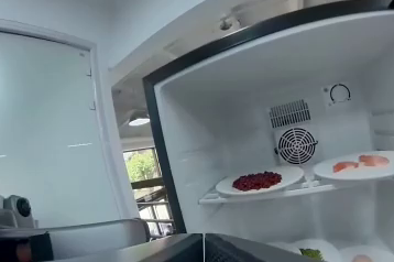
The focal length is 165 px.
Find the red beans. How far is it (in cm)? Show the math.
Location: (257, 182)
Opposite edges: (232, 185), (280, 178)
Span in the image = √((280 − 232)² + (185 − 178)²) = 49 px
True span ≈ 8.2 cm
Distance = focal length × true span / span in the image = 165 × 8.2 / 49 = 27.6 cm
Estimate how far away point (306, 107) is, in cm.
32.8
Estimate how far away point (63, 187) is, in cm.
98.2
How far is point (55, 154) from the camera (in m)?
0.97
